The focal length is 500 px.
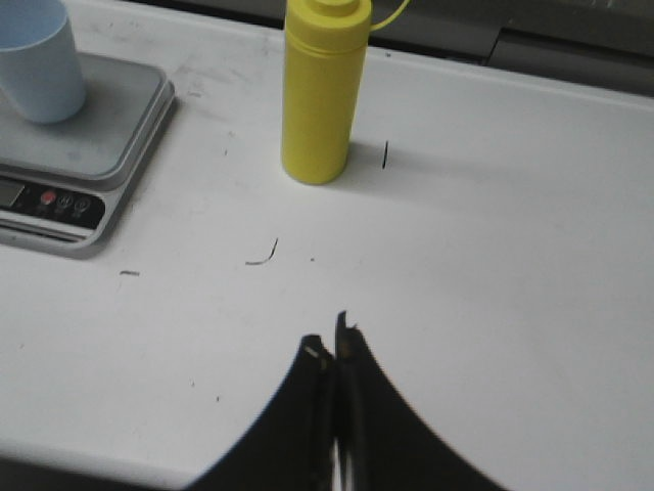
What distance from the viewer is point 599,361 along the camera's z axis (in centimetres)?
40.1

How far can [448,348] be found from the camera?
0.397 m

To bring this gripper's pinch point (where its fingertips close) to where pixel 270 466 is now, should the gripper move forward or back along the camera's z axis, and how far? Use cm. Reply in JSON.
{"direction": "back", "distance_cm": 5.1}

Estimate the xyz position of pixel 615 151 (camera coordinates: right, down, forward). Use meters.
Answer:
(0.312, -0.087, 0.544)

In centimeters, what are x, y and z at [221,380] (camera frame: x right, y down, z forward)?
(-7.5, 10.6, 36.7)

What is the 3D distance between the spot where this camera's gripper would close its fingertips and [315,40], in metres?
0.275

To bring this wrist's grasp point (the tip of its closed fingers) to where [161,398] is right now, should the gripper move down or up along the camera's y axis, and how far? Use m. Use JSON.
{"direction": "down", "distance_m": 0.084}

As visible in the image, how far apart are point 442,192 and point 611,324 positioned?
0.596ft

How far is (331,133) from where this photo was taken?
0.408m

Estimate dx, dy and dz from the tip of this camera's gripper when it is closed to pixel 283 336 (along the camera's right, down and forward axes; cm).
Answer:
(-3.4, 4.8, 27.5)

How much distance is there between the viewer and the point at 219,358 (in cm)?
37.6

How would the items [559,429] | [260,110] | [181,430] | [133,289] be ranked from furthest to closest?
[260,110] → [133,289] → [559,429] → [181,430]

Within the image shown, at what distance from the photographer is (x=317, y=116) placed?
388 millimetres

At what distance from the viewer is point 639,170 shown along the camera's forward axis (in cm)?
53.1

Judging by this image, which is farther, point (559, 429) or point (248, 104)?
point (248, 104)

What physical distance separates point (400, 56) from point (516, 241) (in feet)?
0.889

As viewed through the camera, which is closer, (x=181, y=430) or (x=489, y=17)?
(x=181, y=430)

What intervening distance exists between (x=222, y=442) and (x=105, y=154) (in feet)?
0.828

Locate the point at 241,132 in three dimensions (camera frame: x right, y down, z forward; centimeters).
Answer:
(-8.3, -10.2, 50.9)

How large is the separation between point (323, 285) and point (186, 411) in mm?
141

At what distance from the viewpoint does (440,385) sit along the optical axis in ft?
1.242

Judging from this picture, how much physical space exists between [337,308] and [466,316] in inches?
4.18

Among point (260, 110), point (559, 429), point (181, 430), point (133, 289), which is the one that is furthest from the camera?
point (260, 110)

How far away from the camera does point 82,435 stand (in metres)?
0.337

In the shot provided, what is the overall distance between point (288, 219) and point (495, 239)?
19.0 cm

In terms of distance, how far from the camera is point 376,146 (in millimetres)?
516
